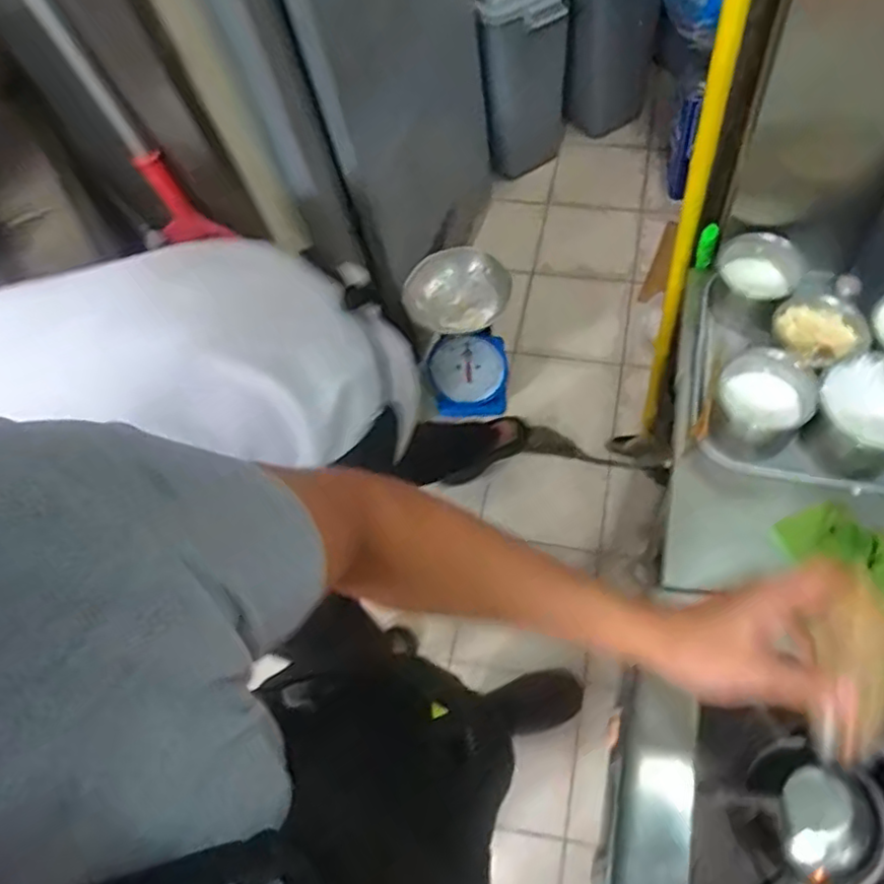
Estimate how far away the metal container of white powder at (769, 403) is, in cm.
83.5
